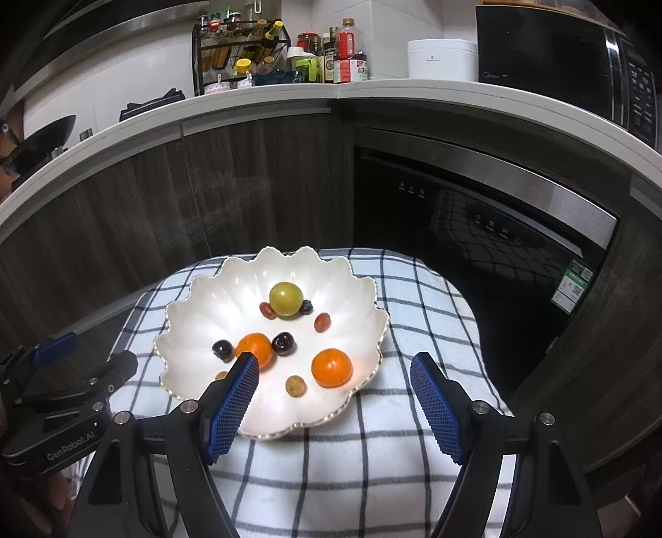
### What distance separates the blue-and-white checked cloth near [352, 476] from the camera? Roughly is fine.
0.20 m.

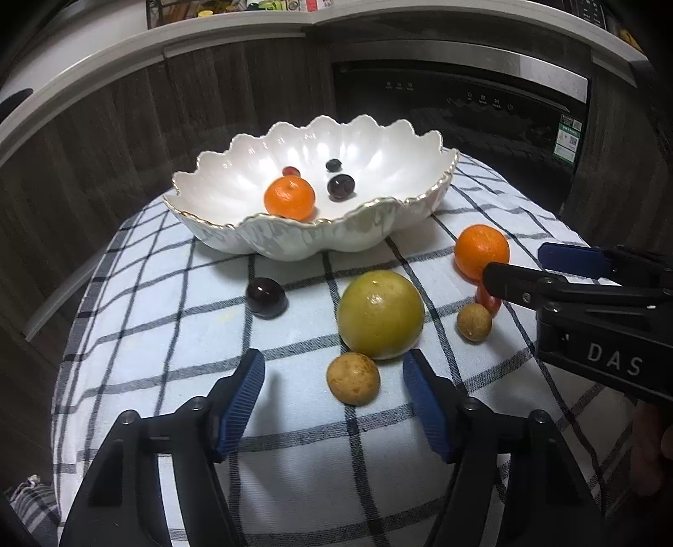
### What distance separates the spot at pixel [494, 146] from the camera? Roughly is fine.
0.38 m.

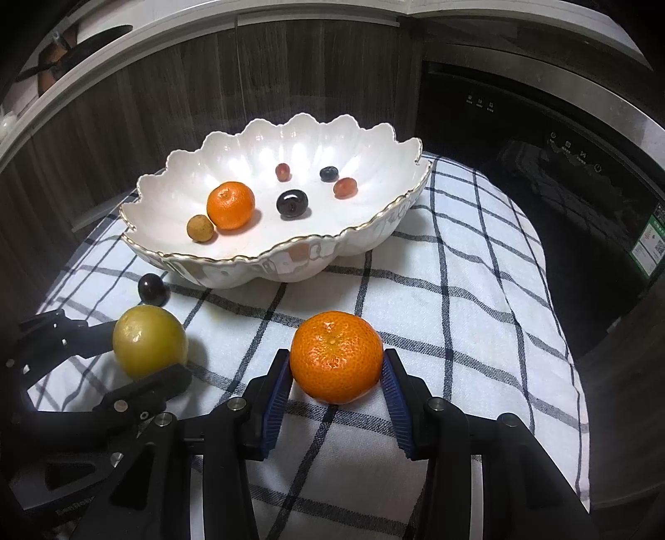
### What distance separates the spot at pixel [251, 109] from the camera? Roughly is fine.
0.43 m.

